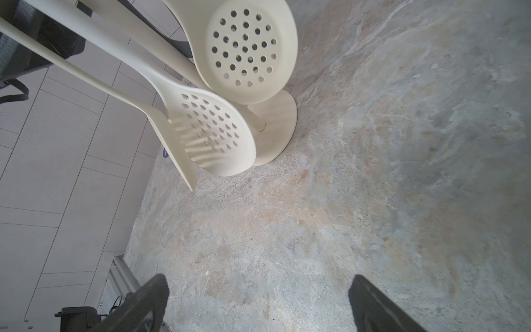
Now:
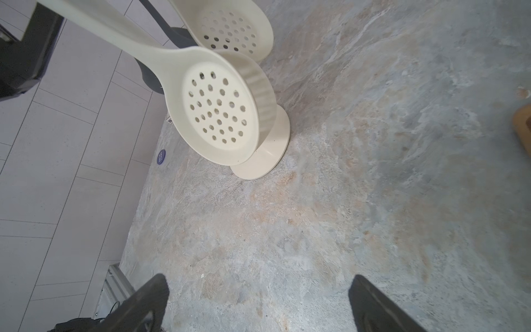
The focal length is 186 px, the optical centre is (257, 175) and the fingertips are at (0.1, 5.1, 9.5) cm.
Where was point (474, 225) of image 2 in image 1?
[512, 237]
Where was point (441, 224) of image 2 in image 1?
[474, 234]
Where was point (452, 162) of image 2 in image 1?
[488, 166]
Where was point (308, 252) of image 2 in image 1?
[320, 255]
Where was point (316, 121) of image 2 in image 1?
[332, 116]
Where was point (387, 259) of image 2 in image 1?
[409, 268]
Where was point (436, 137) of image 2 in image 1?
[470, 137]
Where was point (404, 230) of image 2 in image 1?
[429, 239]
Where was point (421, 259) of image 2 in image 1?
[449, 271]
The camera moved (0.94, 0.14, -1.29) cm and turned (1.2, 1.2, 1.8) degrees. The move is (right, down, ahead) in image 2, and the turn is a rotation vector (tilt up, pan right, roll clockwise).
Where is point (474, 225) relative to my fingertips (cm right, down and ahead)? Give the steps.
Same point in image 1: (512, 237)
Lens distortion: small
With the camera's turn undone = (512, 237) rotated by (-1.2, -1.2, -1.8) degrees = (505, 232)
Parallax in x = 505 − 474 = 31 px
Pixels from centre = 505 − 257 = 248 px
Depth = (focal length × move right − pixels from centre × move ahead) ÷ parallax = (186 × 0.94 − 248 × (-1.29)) ÷ 31 = (174.84 − (-319.92)) ÷ 31 = 494.76 ÷ 31 = 16.0 cm
Right of the camera ≈ 18.7 cm
Down from the camera ≈ 3.9 cm
From the fingertips = (right, down, depth) − fingertips = (18.7, 3.9, 16.0) − (0.1, 5.1, 9.5) = (18.6, -1.2, 6.5) cm
Would closing now pinch that exact spot? no
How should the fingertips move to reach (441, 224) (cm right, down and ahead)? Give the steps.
Same point in image 1: (474, 234)
Lens distortion: small
With the camera's turn undone = (474, 234) rotated by (-1.2, -1.2, -1.8) degrees = (468, 230)
Parallax in x = 468 − 441 = 27 px
Pixels from centre = 468 − 257 = 211 px
Depth = (focal length × move right − pixels from centre × move ahead) ÷ parallax = (186 × 0.94 − 211 × (-1.29)) ÷ 27 = (174.84 − (-272.19)) ÷ 27 = 447.03 ÷ 27 = 16.6 cm
Right of the camera ≈ 16.5 cm
Down from the camera ≈ 4.0 cm
From the fingertips = (right, down, depth) − fingertips = (16.5, 4.0, 16.6) − (0.1, 5.1, 9.5) = (16.4, -1.1, 7.1) cm
Would closing now pinch that exact spot? no
